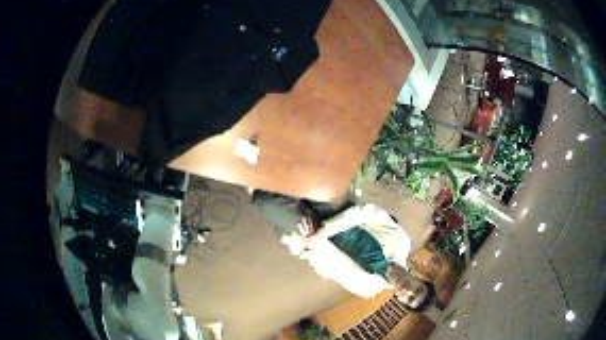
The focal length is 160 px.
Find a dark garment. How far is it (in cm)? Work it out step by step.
Position in the image: (354, 243)
Endpoints: (353, 261), (373, 238)
Apparent span = √((373 - 353)² + (261 - 238)²) = 30 px
Actual span ≈ 16.7 cm
Distance = focal length × actual span / apparent span = 160 × 16.7 / 30 = 89.1 cm
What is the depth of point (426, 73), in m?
0.90
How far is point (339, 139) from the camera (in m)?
0.45
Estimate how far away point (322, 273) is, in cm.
88.2
